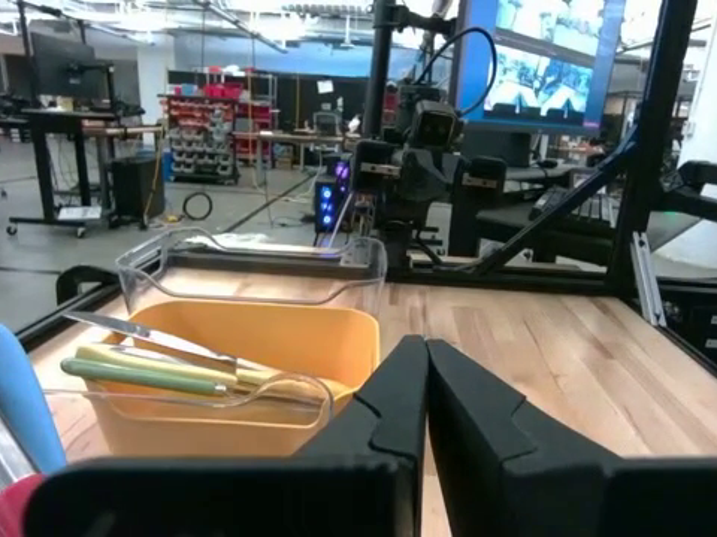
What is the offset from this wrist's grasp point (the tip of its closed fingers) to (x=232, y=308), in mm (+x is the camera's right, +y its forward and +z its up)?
(-126, 323, -15)

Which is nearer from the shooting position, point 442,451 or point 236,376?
point 442,451

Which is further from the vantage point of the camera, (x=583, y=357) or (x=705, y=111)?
(x=705, y=111)

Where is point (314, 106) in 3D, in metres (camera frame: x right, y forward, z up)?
(-0.371, 4.136, 1.375)

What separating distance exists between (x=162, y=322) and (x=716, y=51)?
3.617 m

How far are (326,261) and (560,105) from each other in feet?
2.569

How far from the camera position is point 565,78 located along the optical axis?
3.686ft

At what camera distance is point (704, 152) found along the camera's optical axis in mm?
2948

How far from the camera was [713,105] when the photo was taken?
113.34 inches

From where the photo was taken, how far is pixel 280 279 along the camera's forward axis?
719mm

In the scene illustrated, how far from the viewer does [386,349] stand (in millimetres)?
545

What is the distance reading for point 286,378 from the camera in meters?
0.327

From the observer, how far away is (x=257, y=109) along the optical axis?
4184mm

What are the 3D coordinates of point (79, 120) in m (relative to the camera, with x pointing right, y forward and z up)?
(-1.880, 3.339, 1.004)

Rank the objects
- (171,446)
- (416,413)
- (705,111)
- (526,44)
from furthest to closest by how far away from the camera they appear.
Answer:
1. (705,111)
2. (526,44)
3. (171,446)
4. (416,413)

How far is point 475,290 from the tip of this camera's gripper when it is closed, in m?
0.625

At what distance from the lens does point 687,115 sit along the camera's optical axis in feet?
9.873

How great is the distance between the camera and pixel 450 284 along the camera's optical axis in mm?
742

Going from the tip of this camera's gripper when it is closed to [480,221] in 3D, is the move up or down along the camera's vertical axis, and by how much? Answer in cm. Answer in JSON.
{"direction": "up", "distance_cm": 11.6}

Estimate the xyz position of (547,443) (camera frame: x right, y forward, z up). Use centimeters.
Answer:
(2.4, 6.0, -2.2)

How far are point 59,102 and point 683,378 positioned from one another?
403.6 centimetres

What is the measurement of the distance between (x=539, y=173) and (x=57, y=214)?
326.4cm

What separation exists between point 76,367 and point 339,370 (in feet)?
0.658

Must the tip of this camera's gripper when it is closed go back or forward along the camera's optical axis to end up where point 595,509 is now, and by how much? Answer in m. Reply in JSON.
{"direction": "back", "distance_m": 0.071}

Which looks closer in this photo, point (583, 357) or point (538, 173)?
point (583, 357)

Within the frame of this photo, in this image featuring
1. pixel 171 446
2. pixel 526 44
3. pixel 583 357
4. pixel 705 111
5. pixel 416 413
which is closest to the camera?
pixel 416 413

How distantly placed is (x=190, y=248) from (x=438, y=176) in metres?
0.405
